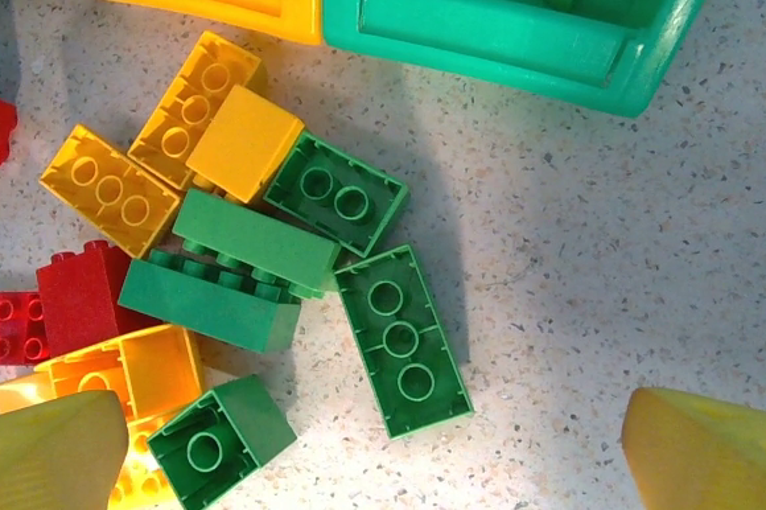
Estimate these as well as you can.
Suppose the arm on whichever side of the frame is closer handles the yellow brick at [218, 66]. Is that the left-side arm? -> yes
After a vertical flip (top swapped with bottom), which half of the image would the small green brick at [244, 312] be in, right or left? -> left
